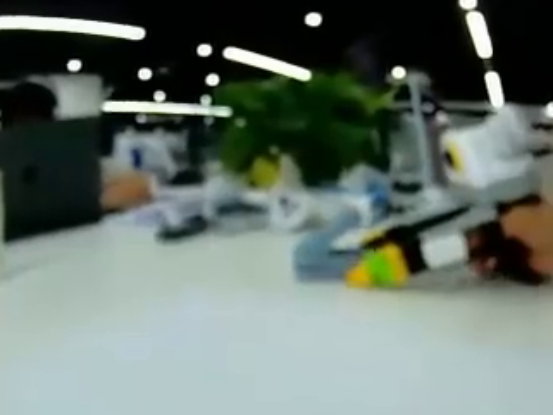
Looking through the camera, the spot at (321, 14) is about 163.9 in away.
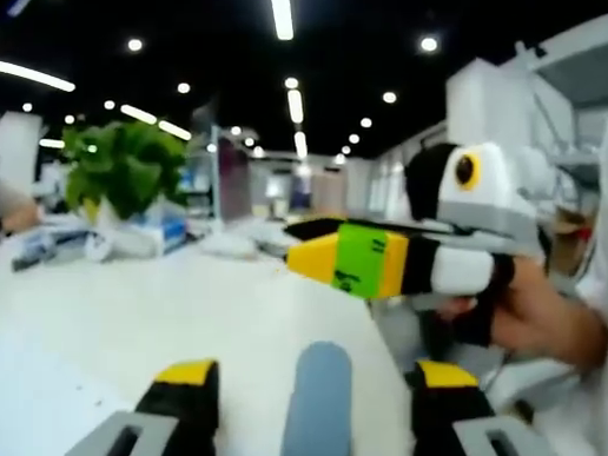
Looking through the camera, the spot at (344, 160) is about 244.9 in away.
